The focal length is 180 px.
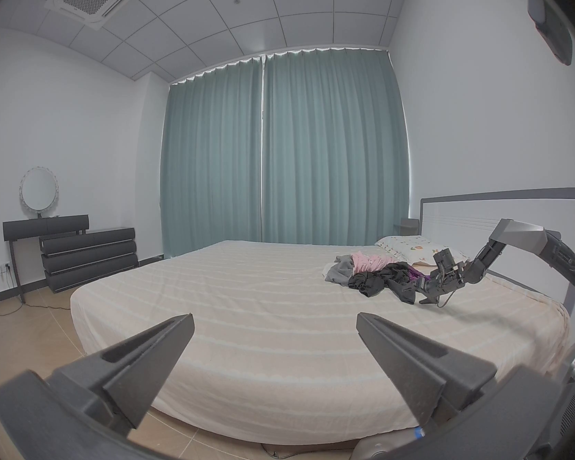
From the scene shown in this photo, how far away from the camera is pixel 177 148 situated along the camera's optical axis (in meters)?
2.155

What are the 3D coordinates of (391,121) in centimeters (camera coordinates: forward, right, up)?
(169.6, 121.8, 124.6)

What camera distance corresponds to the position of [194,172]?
2143 mm

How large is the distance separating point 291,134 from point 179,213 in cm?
183.9

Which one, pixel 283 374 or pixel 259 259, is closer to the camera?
pixel 283 374

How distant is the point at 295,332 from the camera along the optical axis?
0.430 m

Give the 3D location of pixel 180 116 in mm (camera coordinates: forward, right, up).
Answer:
(2101, -1575, 1711)

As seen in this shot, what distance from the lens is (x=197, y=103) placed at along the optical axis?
203.9cm

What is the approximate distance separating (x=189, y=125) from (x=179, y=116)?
1.051 feet

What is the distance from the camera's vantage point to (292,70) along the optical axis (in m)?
1.784

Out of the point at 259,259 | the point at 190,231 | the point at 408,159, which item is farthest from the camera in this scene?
the point at 190,231

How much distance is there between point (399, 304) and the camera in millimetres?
542

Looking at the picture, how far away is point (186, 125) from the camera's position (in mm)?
2096

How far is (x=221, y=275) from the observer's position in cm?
80.8

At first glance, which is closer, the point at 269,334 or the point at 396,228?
the point at 269,334

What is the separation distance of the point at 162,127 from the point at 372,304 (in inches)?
129.89

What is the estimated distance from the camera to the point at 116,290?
1.681 feet

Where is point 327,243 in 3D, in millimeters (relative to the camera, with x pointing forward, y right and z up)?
(1954, 449, -148)

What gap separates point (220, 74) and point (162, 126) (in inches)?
47.07

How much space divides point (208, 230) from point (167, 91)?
96.43 inches

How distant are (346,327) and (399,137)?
7.020 ft

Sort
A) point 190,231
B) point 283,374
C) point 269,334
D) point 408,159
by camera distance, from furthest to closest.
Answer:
point 190,231 > point 408,159 > point 269,334 > point 283,374

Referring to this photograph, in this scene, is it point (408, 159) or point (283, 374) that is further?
point (408, 159)
